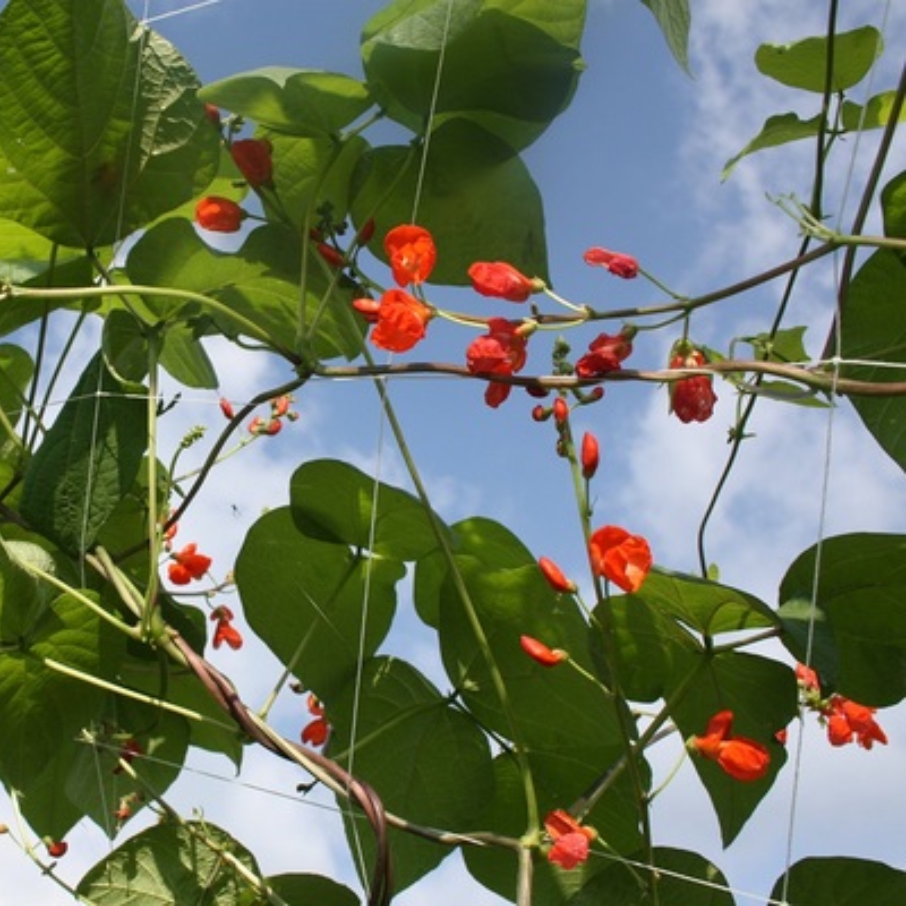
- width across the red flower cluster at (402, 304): 0.03 m
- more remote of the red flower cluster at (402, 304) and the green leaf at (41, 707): the green leaf
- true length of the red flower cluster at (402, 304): 0.05 m
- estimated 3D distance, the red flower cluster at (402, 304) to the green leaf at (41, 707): 0.28 m
